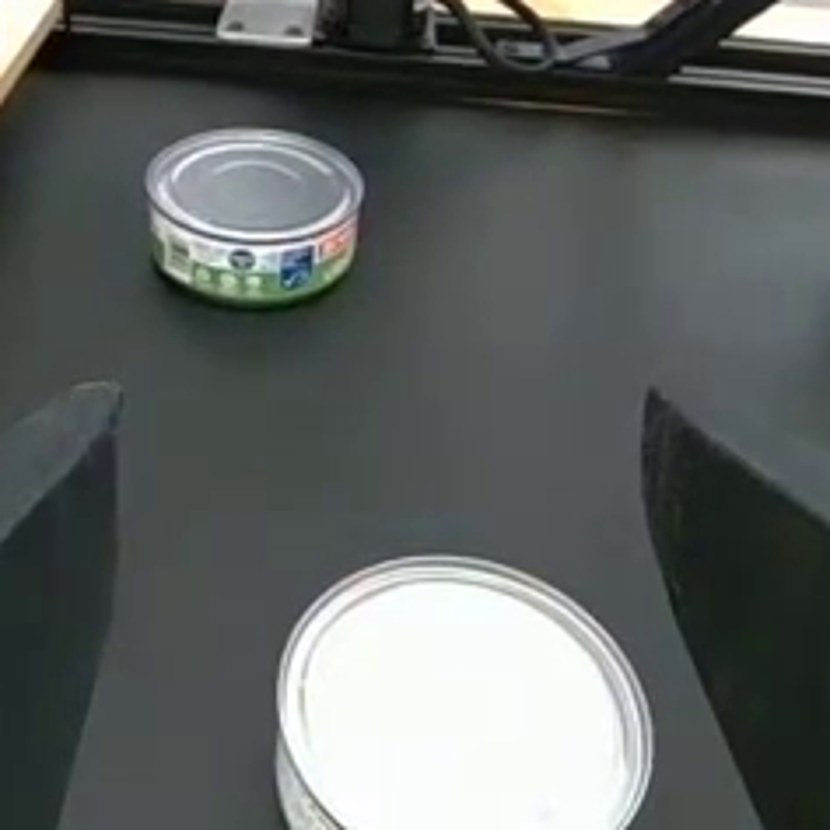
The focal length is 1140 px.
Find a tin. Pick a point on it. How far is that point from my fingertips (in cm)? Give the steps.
Where the fingertips would meet: pixel (380, 454), depth ≈ 11.0 cm
Tin: pixel (464, 751), depth ≈ 25.3 cm
Forward = object depth − fingertip depth = 25.3 − 11.0 = 14.3 cm
Right of the fingertips ≈ 3.2 cm
Down from the fingertips ≈ 9.2 cm
Total distance = √(forward² + right² + down²) = √(14.3² + 3.2² + 9.2²) = 17.3 cm
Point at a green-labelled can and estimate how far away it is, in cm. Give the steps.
Pixel: (253, 190)
Opposite edges: (152, 218), (358, 218)
Span in pixels = 358 − 152 = 206 px
Physical span ≈ 7.9 cm
Distance from the camera = focal length × physical span ÷ span in pixels = 1140 × 7.9 ÷ 206 = 43.7 cm
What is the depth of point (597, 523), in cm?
35.4
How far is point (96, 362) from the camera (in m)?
0.408
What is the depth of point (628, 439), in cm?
38.6
